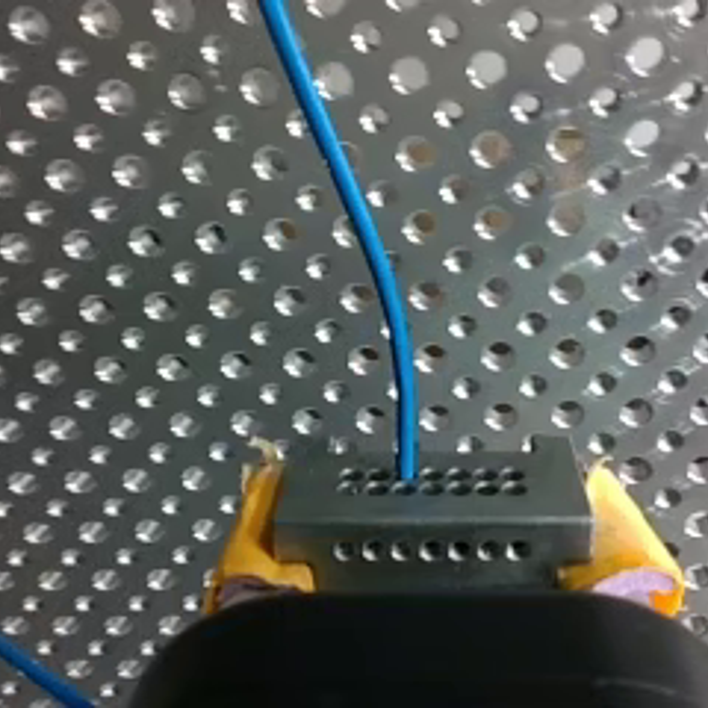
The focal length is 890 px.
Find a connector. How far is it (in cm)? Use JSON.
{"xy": [432, 494], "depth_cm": 12.3}
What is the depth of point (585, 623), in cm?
8.2
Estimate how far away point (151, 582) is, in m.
0.314
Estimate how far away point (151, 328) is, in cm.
27.0
